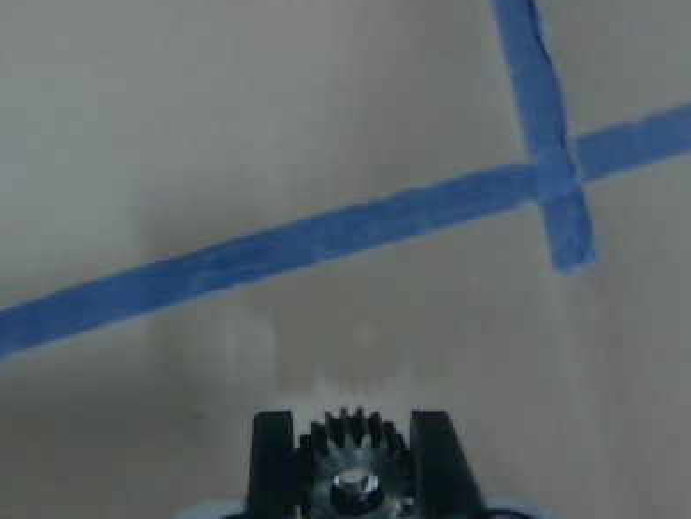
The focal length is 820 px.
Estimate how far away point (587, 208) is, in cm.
17.5
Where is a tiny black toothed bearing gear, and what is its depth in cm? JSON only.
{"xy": [356, 470], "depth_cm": 13.8}
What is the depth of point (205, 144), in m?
0.17
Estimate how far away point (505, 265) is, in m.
0.18
